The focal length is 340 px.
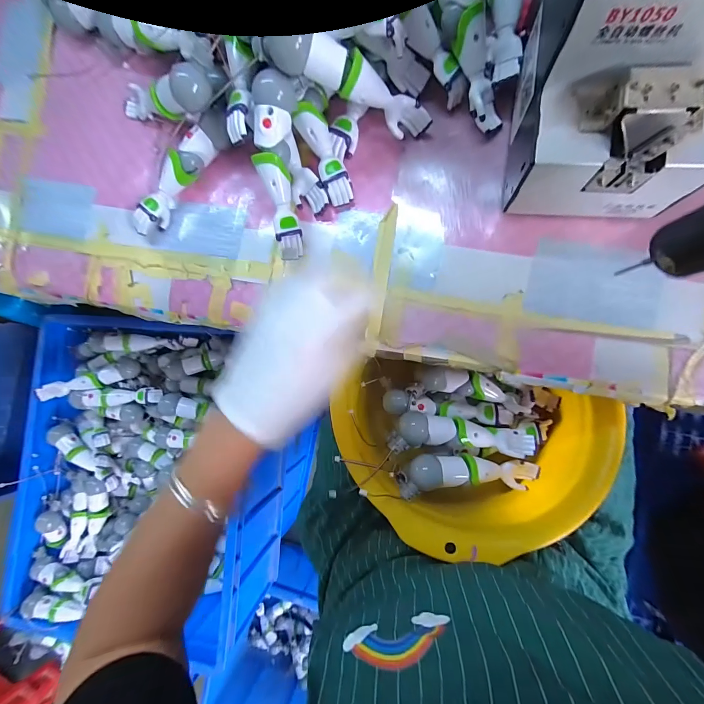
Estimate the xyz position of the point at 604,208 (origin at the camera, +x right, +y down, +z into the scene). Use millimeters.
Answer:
(213, -121, 283)

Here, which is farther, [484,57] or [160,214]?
[160,214]

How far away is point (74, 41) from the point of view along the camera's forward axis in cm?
40.4

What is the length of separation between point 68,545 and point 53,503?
0.079m

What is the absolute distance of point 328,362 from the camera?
0.247 m

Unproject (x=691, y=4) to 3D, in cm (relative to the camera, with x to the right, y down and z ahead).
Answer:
(18.3, -18.7, 18.1)

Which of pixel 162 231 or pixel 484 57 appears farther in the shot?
pixel 162 231

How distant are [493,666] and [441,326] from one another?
0.239 m

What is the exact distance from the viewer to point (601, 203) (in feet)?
0.919

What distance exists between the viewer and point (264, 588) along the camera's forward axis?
0.676m

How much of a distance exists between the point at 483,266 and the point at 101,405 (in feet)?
2.092

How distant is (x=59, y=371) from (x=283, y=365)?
25.28 inches

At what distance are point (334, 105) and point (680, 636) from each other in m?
0.855

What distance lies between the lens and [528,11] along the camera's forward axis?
297 mm

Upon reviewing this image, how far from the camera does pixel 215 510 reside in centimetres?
25.9

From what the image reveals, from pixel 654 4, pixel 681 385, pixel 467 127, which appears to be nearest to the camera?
pixel 654 4

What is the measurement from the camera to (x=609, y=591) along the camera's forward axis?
1.191 feet

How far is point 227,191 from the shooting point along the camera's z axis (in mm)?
373

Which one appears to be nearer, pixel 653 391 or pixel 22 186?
pixel 653 391

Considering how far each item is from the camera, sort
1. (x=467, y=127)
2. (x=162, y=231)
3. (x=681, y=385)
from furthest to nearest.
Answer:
(x=162, y=231), (x=467, y=127), (x=681, y=385)

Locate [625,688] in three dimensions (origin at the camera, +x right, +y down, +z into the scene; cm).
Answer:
(13.4, 16.5, 16.4)

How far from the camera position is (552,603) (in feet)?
0.729

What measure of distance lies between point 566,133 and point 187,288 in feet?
1.205
